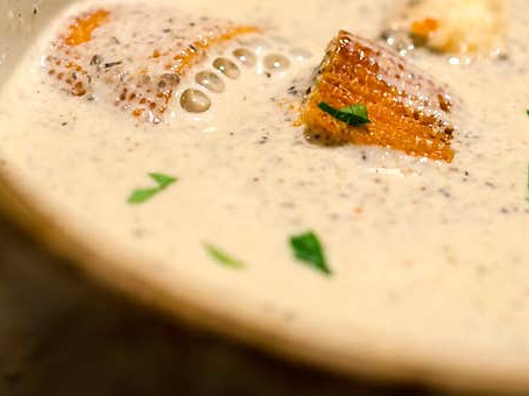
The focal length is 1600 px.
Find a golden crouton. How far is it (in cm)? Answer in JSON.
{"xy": [134, 55], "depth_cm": 18.8}
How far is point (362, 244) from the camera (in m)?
0.17
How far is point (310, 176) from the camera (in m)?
0.17
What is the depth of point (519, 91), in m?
0.20
